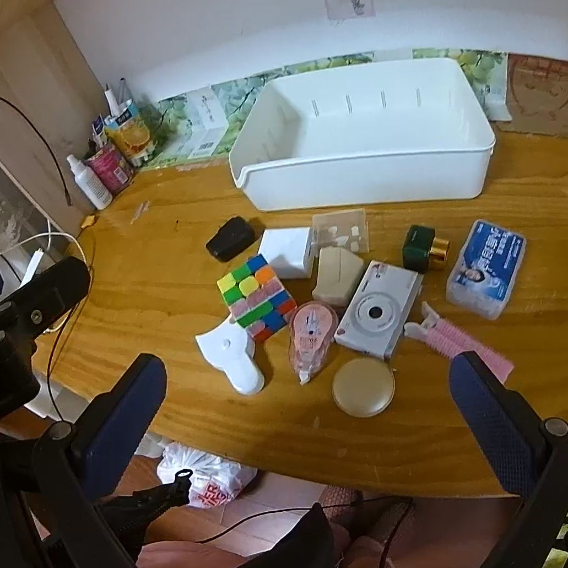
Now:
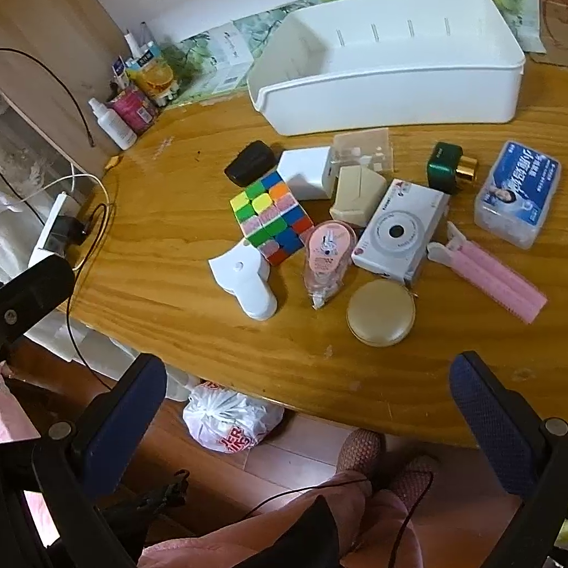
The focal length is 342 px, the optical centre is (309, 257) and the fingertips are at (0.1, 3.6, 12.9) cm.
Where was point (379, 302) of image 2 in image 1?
[362, 378]
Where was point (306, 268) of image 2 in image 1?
[292, 347]
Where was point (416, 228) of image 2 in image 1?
[393, 309]
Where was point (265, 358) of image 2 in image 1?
[255, 430]
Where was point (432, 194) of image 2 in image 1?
[407, 275]
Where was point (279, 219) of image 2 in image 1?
[266, 303]
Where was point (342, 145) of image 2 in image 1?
[320, 225]
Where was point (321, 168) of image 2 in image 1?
[302, 250]
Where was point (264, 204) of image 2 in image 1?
[251, 288]
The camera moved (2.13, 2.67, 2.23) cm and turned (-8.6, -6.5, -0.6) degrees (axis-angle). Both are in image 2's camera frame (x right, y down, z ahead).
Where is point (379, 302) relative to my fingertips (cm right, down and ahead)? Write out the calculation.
Same point in image 1: (362, 378)
Lens distortion: too large to triangulate
Depth: about 25.9 cm
Right of the camera: about 5.5 cm
Down from the camera: about 3.5 cm
From the fingertips = (right, down, depth) - fingertips = (5.5, 3.5, 25.9) - (0.1, 3.6, 12.9) = (5.4, -0.1, 13.0) cm
Is that point where the fingertips would close? no
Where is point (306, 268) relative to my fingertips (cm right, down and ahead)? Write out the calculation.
Same point in image 1: (292, 347)
Lens distortion: too large to triangulate
Depth: about 29.8 cm
Right of the camera = (x - centre x) * depth / focal length = (306 - 309) * 29.8 / 342 = -0.3 cm
Down from the camera = (y - centre y) * depth / focal length = (268 - 257) * 29.8 / 342 = 1.0 cm
From the fingertips = (right, down, depth) - fingertips = (-0.3, 1.0, 29.8) - (0.1, 3.6, 12.9) = (-0.4, -2.6, 16.9) cm
Is that point where the fingertips would close? no
